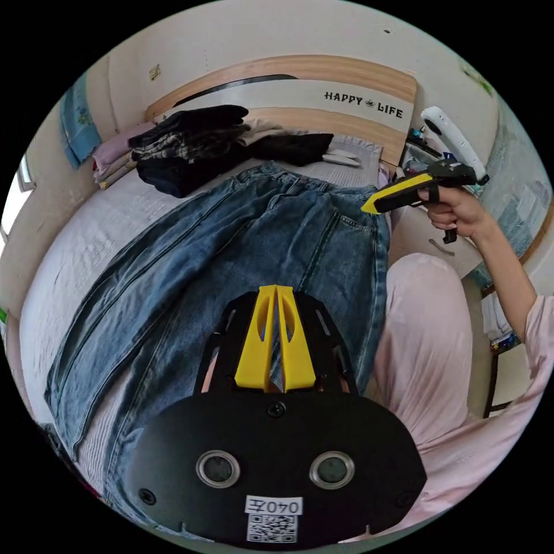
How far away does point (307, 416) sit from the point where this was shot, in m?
That's 0.043m.
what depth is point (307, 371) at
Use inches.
2.6in.
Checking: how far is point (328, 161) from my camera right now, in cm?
Point (328, 161) sits about 51.1cm away.
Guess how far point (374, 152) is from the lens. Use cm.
It's about 55.1cm away.
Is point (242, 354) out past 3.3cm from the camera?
yes
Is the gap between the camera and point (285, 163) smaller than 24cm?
no
